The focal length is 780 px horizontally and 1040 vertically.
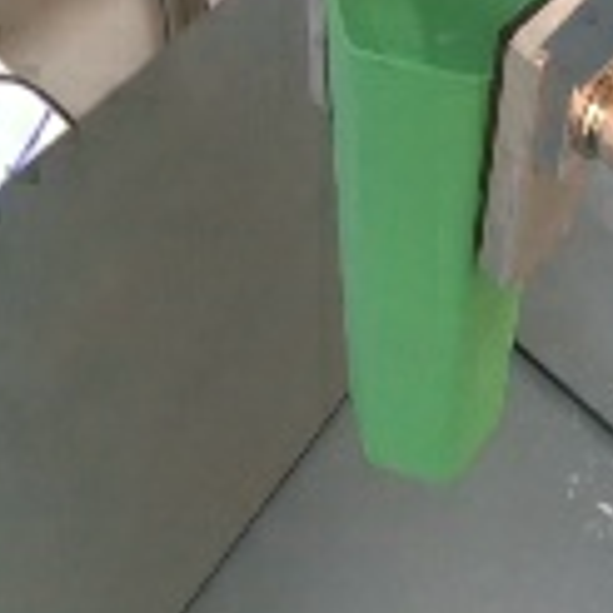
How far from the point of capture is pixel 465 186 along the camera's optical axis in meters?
0.131

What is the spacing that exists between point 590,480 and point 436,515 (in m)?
0.110

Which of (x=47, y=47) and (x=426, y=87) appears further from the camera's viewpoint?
(x=47, y=47)

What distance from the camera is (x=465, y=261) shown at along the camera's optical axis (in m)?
0.145

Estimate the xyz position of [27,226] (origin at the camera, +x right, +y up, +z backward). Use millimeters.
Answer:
(-143, 31, -418)

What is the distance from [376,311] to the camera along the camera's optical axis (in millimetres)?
163

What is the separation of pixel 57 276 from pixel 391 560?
237 millimetres

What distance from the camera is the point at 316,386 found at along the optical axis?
527mm

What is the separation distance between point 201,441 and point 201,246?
0.088 metres

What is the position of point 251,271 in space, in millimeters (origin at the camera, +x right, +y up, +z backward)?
(-33, 16, -496)

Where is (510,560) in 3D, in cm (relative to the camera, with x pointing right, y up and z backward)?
(13.2, -12.3, -49.2)

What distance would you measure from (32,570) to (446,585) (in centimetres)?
24.0

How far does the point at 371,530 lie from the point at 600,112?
16.27 inches

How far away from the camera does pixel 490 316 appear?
164mm

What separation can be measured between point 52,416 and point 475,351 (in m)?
0.313

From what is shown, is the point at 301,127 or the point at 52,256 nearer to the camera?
the point at 52,256

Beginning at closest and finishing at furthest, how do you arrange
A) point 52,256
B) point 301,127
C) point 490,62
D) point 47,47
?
point 490,62, point 52,256, point 301,127, point 47,47

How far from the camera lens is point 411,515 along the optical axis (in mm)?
507

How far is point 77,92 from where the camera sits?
1012 millimetres

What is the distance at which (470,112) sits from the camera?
121mm

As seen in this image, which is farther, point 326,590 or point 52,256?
point 326,590

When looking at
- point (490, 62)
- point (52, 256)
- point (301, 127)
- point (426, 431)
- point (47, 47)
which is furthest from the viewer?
point (47, 47)

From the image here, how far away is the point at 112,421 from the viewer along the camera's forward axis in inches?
17.57
